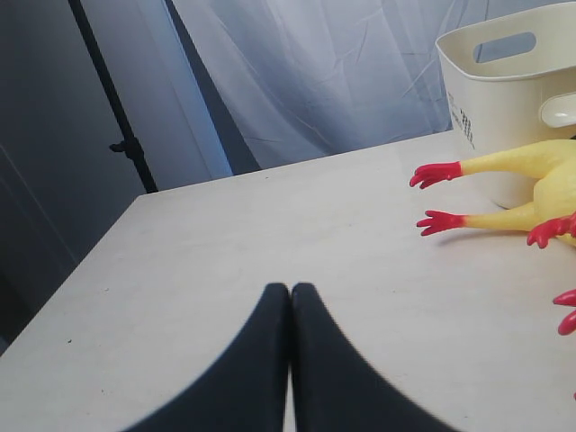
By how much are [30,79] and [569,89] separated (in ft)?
3.84

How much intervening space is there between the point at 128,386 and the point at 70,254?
114.7 cm

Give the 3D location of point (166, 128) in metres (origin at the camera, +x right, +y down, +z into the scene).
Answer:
(-0.303, -0.172, 1.126)

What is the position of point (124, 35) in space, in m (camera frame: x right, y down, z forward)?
(-0.364, -0.361, 1.006)

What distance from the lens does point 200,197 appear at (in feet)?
2.31

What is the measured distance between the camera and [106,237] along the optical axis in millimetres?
669

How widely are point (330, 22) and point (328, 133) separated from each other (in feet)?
0.75

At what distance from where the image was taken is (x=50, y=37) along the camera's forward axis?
1052 millimetres

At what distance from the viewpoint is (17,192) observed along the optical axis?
1309 millimetres

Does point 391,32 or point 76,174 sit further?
point 76,174

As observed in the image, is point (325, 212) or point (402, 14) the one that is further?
point (402, 14)

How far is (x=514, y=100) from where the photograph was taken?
381mm

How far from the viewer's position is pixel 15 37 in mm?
1070

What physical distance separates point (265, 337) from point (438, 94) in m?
0.77

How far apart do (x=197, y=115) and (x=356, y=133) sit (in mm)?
397

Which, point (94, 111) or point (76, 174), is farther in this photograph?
point (76, 174)

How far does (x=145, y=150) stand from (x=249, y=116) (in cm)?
37.7

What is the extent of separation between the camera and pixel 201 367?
1.268 feet

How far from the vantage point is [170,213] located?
68.0 cm

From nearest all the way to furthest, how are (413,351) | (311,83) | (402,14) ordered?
(413,351) → (402,14) → (311,83)

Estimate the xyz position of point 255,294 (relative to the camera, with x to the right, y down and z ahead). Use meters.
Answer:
(-0.032, 0.101, 0.452)

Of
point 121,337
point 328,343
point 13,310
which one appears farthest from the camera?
point 13,310

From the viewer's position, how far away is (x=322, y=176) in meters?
0.64
